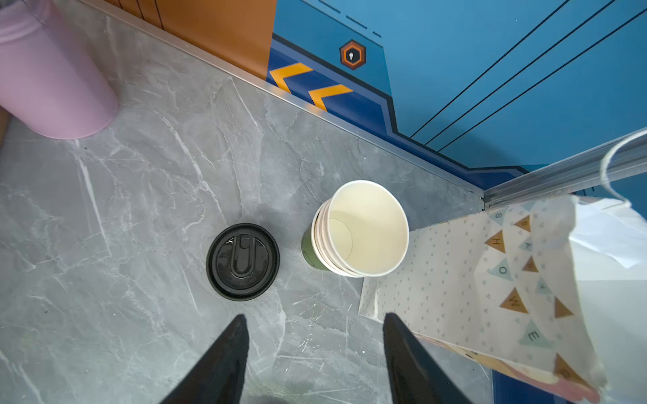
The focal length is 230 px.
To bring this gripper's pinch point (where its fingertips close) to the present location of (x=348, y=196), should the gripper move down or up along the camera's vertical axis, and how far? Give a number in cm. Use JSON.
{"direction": "up", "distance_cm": 5.0}

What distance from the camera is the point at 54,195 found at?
28.3cm

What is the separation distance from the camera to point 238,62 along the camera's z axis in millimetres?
444

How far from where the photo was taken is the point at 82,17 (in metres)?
0.364

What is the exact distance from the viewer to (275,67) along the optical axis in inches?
17.04

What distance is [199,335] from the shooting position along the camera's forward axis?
28.5 cm

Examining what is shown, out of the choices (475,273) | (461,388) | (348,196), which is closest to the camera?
(475,273)

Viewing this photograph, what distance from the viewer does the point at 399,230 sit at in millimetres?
239

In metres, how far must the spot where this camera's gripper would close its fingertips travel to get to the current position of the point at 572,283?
0.158

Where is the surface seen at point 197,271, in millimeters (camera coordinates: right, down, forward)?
(-158, 96, 306)

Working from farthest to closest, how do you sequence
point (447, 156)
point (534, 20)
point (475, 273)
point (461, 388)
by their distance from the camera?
point (447, 156), point (461, 388), point (534, 20), point (475, 273)

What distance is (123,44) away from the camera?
372mm

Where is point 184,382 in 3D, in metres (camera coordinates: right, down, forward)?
(-0.036, 0.048, 0.062)

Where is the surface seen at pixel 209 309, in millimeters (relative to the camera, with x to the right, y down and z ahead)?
(-138, 140, 296)

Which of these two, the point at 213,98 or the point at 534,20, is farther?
the point at 213,98

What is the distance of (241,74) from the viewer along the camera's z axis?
1.396 ft

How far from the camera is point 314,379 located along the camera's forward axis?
0.308 meters

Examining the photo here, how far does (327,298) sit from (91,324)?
28.7cm

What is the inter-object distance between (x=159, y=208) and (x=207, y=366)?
31.0cm

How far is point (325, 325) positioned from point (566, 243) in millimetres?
282

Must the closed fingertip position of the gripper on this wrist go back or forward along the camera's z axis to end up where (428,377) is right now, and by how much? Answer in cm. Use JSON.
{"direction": "back", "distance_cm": 3.3}

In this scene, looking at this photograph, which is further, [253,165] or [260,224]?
[253,165]

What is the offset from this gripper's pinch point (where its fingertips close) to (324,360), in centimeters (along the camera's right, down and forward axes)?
(1.4, 16.7, 22.4)

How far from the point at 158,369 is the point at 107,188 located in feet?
0.734

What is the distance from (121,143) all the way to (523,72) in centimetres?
58.4

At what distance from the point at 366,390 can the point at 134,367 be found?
0.971 feet

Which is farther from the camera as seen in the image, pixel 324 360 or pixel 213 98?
pixel 213 98
